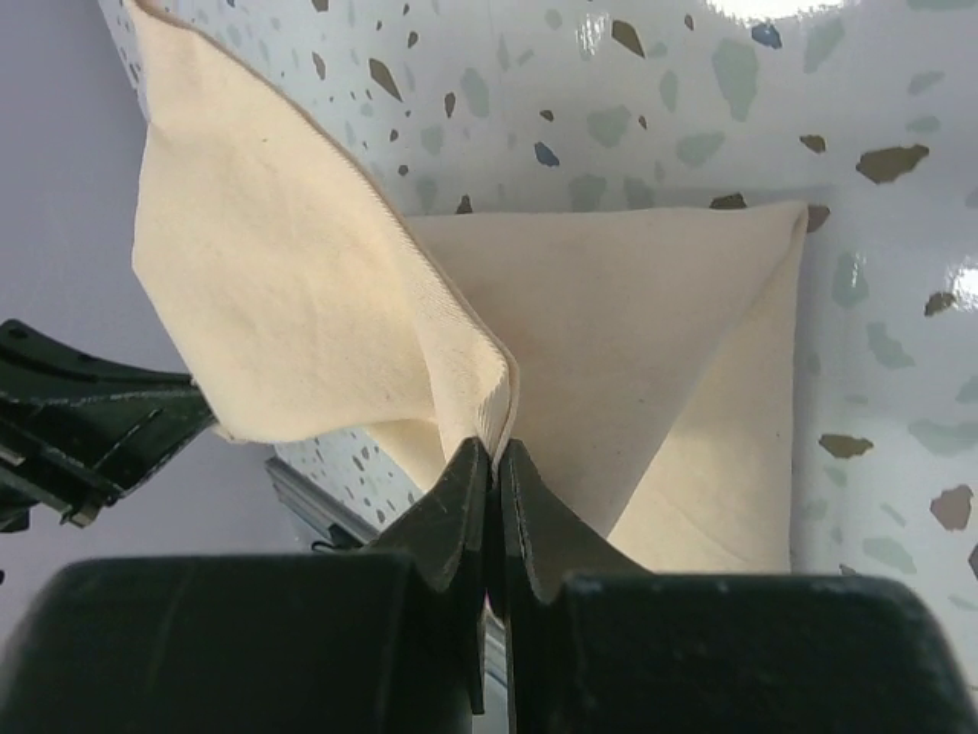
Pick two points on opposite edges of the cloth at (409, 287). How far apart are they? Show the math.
Real size: about 27.4 cm
Edge pixels: (139, 203), (790, 406)
Size in pixels = sqrt((790 - 139)^2 + (406 - 203)^2) = 682 px
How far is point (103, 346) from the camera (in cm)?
72.3
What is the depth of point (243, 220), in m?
0.206
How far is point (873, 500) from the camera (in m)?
0.235
